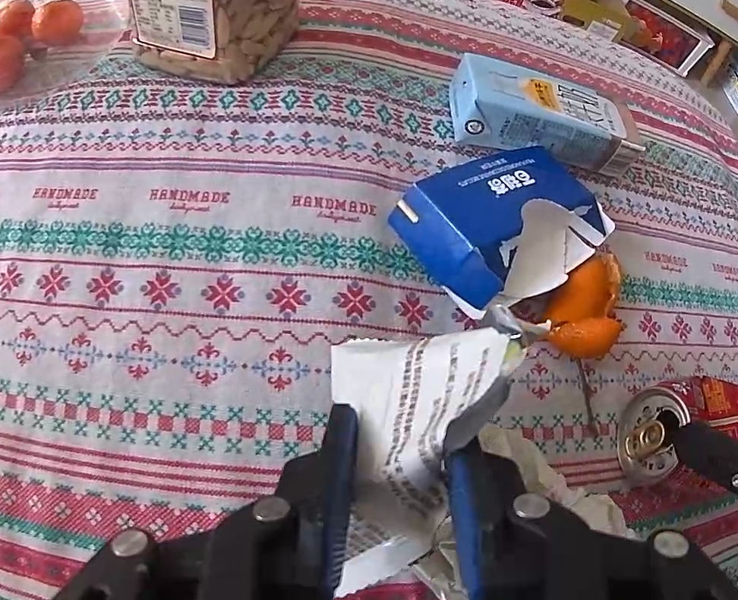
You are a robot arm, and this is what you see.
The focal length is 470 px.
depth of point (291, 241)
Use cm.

~20.9 centimetres

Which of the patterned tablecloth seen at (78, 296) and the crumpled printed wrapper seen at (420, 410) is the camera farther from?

the patterned tablecloth

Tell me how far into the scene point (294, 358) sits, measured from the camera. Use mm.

~189 millimetres

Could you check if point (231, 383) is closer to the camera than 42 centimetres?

yes

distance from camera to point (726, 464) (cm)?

~12.8 centimetres

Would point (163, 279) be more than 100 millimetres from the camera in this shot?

yes

